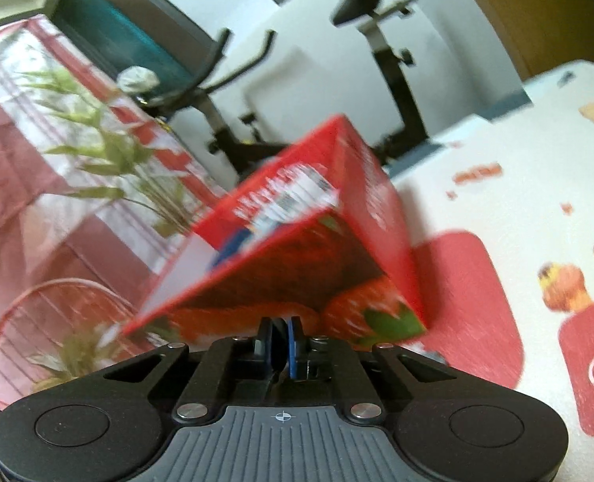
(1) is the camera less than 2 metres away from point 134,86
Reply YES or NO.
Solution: YES.
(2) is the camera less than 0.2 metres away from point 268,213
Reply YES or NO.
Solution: NO.
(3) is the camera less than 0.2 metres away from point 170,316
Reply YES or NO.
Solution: NO.
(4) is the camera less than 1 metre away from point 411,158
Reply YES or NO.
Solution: YES.
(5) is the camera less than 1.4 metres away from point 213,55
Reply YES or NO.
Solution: YES.
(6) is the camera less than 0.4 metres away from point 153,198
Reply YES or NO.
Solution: NO.
